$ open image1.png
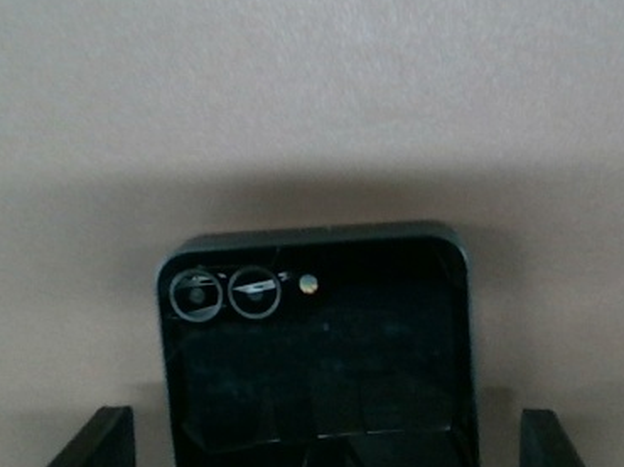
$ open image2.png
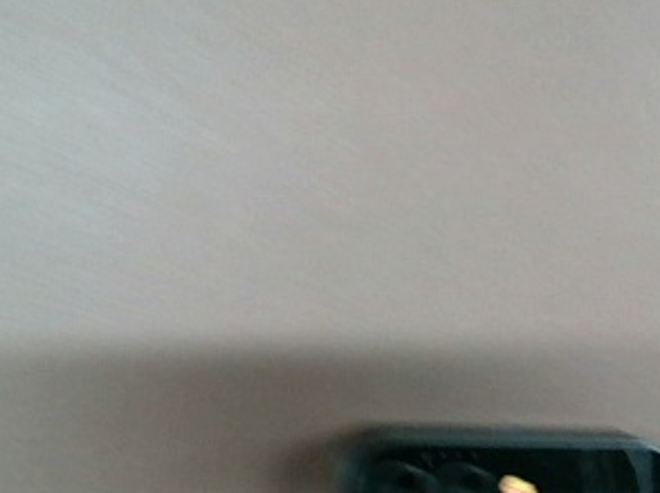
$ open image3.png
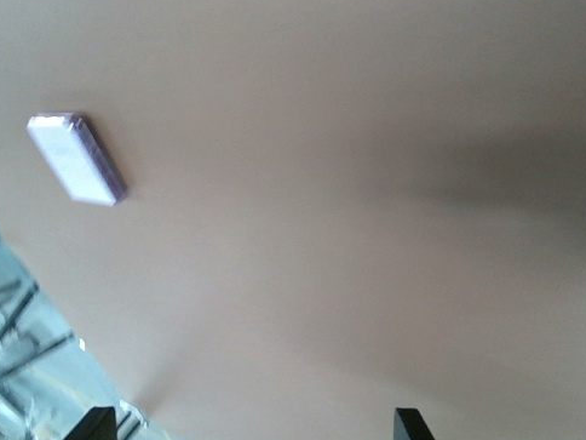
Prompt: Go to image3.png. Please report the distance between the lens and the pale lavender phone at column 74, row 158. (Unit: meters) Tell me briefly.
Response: Depth: 0.421 m.

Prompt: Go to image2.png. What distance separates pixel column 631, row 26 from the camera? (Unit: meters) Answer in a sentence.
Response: The depth is 0.190 m.

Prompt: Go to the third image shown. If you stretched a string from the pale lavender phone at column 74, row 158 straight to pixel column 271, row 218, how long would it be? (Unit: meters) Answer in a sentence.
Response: It comes to 0.196 m.

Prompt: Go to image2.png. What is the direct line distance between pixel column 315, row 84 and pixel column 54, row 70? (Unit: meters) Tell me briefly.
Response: About 0.050 m, straight-line.

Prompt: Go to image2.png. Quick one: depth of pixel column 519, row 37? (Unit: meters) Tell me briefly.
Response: About 0.186 m from the camera.

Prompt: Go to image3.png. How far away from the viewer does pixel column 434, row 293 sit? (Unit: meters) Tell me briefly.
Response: Around 0.332 m.

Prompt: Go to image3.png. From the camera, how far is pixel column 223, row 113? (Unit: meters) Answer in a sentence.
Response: Its depth is about 0.324 m.

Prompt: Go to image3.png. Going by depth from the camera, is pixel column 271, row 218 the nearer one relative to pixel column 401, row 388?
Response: yes

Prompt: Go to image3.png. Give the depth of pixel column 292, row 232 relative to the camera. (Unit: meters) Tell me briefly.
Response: About 0.366 m.

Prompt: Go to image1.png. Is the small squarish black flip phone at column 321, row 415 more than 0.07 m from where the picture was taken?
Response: yes

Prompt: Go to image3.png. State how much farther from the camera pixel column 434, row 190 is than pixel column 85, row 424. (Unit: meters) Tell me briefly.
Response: Just about 0.147 m.

